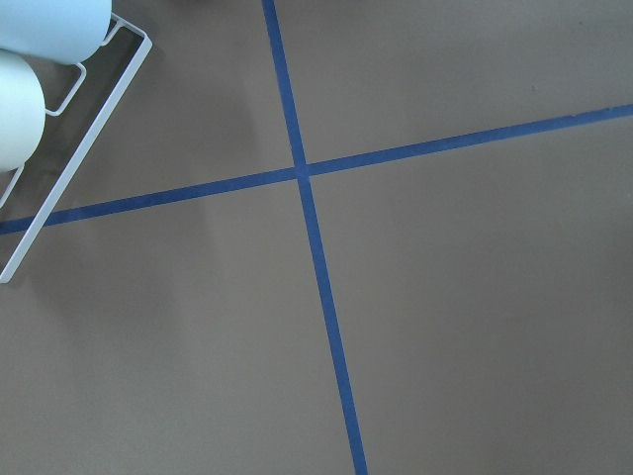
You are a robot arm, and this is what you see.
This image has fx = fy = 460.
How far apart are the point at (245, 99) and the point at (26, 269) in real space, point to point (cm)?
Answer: 22.6 cm
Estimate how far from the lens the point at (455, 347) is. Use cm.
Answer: 38.6 cm
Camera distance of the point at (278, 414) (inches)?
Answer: 14.9 in
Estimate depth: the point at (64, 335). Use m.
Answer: 0.371 m
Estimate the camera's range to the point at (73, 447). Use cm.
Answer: 36.9 cm
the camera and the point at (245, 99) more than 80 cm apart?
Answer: No
